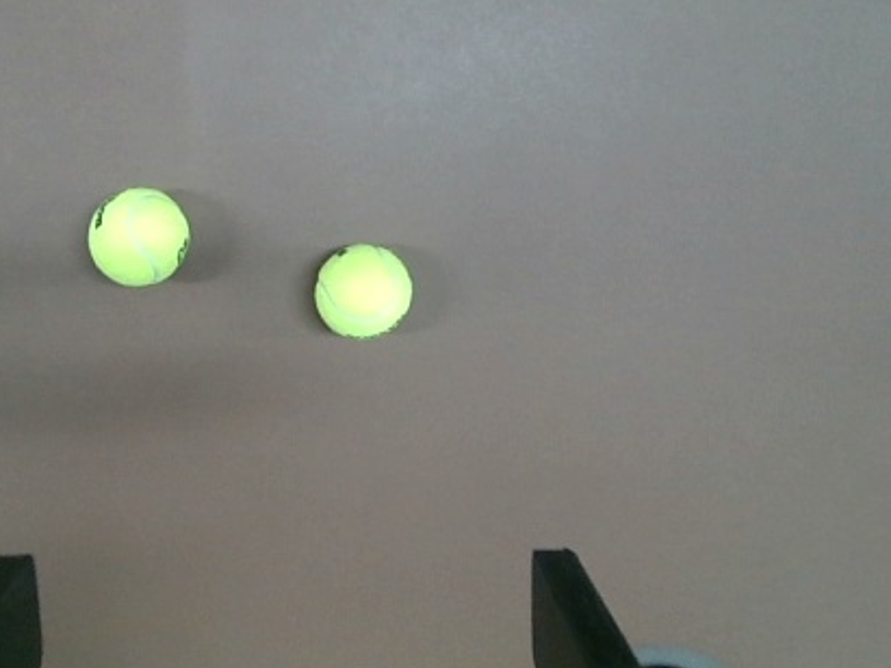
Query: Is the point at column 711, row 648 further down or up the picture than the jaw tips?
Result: The point at column 711, row 648 is further down in the picture.
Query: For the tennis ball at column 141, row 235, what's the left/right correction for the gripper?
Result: Something like 116 millimetres left.
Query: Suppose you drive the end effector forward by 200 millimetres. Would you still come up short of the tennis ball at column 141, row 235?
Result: Yes
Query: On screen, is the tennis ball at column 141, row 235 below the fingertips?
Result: No.
